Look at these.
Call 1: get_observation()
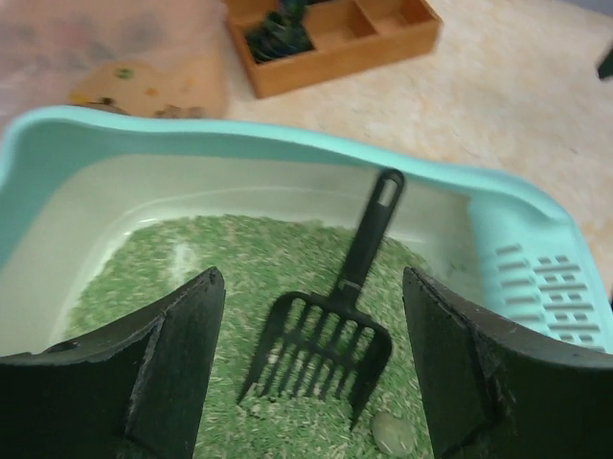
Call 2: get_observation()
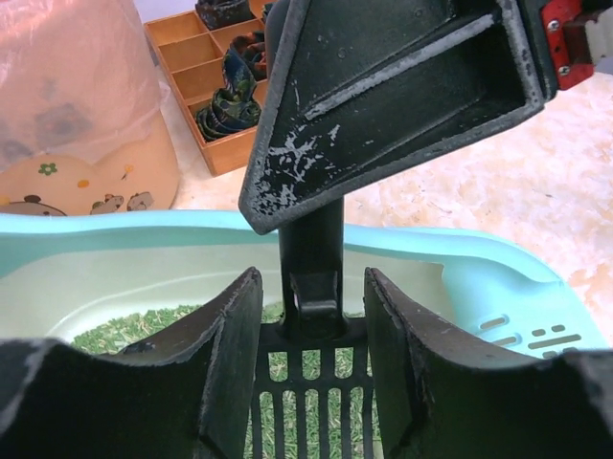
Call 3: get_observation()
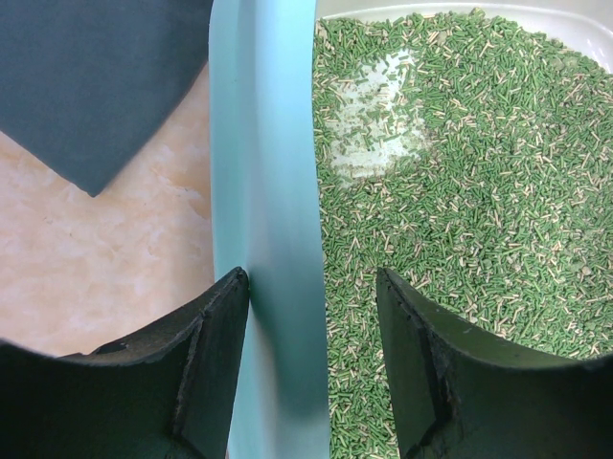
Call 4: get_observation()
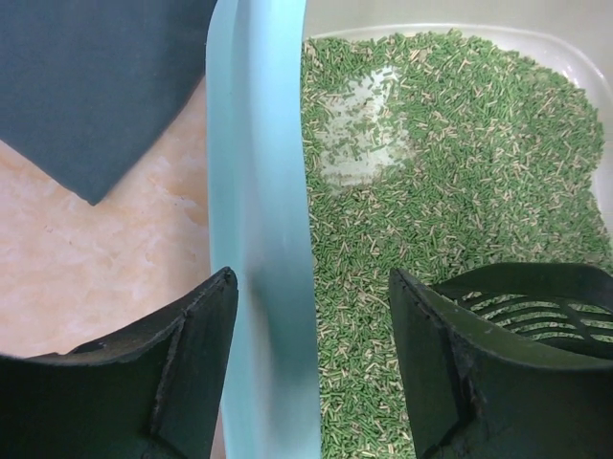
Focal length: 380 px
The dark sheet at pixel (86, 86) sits 243 millimeters from the camera.
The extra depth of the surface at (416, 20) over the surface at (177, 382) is 196 millimeters.
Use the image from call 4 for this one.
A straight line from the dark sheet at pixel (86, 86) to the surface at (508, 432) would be 286 millimeters long.
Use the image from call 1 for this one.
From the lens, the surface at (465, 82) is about 498 millimeters away.
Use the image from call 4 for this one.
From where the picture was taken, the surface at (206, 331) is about 107 millimeters away.
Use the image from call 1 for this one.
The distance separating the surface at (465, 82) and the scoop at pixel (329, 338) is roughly 392 millimeters.
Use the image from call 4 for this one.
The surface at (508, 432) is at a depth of 63 millimeters.
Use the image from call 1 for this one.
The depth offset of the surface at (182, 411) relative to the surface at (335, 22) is -425 millimeters.
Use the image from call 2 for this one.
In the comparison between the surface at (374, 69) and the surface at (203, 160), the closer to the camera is the surface at (374, 69).
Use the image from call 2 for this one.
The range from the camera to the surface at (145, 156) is 356 millimeters.
